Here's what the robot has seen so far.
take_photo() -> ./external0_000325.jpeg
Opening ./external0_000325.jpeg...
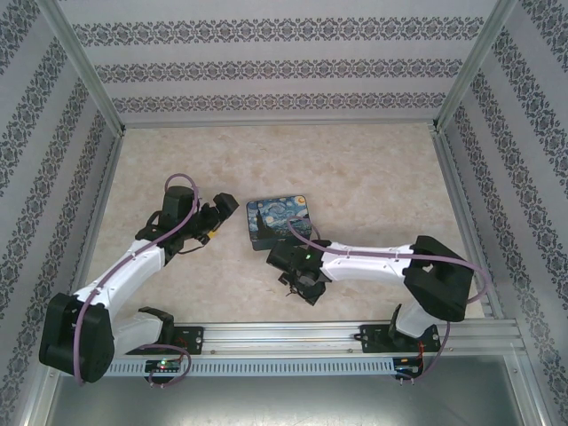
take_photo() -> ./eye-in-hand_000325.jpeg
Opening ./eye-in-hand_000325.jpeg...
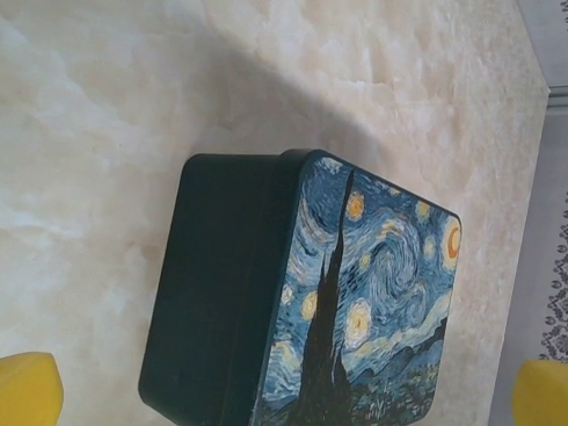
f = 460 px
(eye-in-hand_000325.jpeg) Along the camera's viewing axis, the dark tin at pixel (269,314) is 16.6 centimetres out.
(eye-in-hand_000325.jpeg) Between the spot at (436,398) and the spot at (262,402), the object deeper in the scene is the spot at (436,398).
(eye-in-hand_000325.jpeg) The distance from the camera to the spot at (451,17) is 43.4 centimetres.
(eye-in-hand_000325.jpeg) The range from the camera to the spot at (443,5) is 41.8 centimetres.
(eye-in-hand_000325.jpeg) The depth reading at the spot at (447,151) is 45.6 centimetres.
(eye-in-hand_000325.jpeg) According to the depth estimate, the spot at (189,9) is 21.3 centimetres from the camera.
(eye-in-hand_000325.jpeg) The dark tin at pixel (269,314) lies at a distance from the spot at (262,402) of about 3.2 centimetres.
